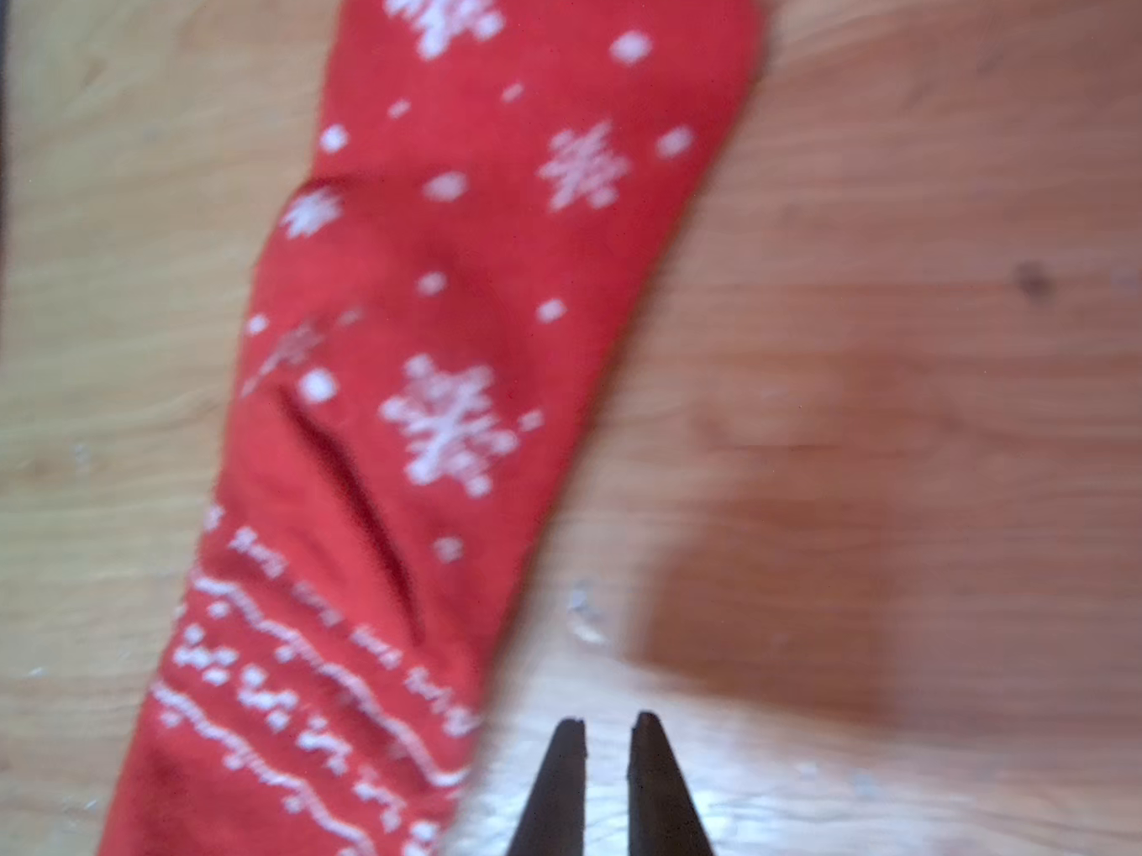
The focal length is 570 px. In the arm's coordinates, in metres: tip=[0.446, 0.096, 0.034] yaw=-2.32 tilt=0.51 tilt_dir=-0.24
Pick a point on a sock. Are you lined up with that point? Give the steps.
Sock: at (539, 65)
Going straight down, the gripper lands at: (638, 695)
Error right in the image ≈ -0.014 m
Error up in the image ≈ 0.108 m
Image right, in the arm's axes = (cos(yaw), sin(yaw)) = (cos(-2.32), sin(-2.32)) = (-0.681, -0.732)
Image up, in the arm's axes = (-sin(yaw), cos(yaw)) = (0.732, -0.681)
Move = error right * image right + error up * image up = -0.014 * (-0.681, -0.732) + 0.108 * (0.732, -0.681) = (0.089, -0.063) m
Goal = tip + move = (0.446, 0.096) + (0.089, -0.063) = (0.535, 0.033) m
Distance to move = sqrt(0.089^2 + (-0.063)^2) = 0.109 m
Lined up (within 0.02 m)? 0.109 >= 0.02, so no
